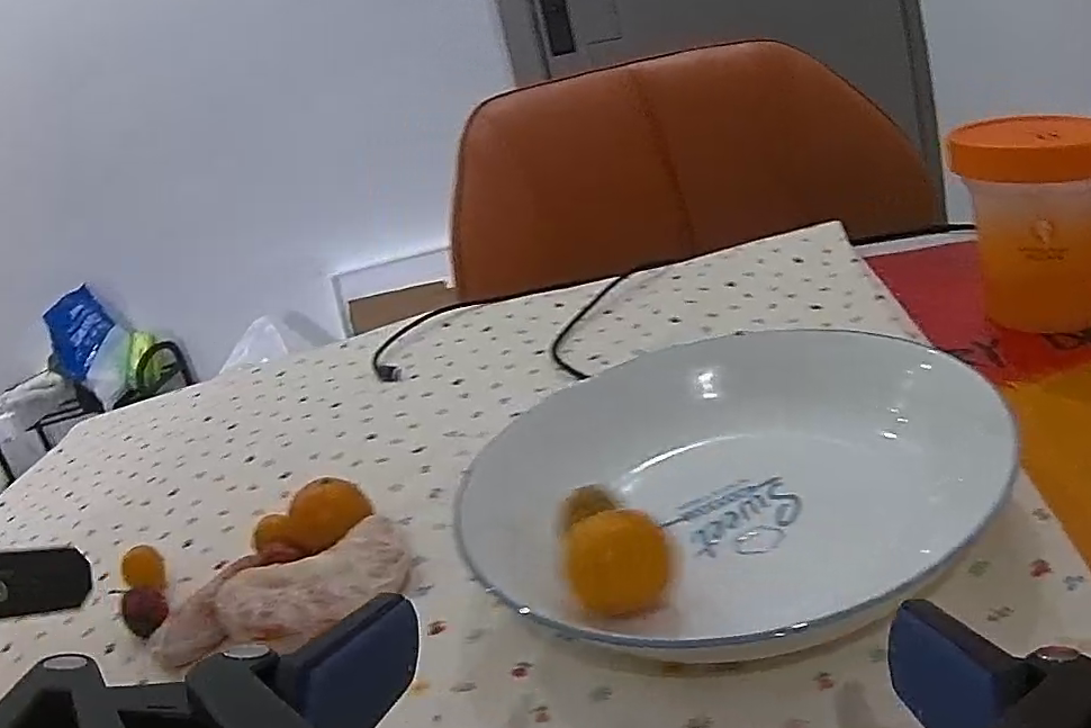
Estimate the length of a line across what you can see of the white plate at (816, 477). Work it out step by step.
True span ≈ 19.2 cm
Edge pixels: (459, 544), (1017, 451)
Span in pixels = √((1017 − 459)² + (544 − 451)²) = 566 px
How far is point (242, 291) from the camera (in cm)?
184.7
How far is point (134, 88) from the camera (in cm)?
161.7
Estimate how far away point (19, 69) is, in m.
1.559
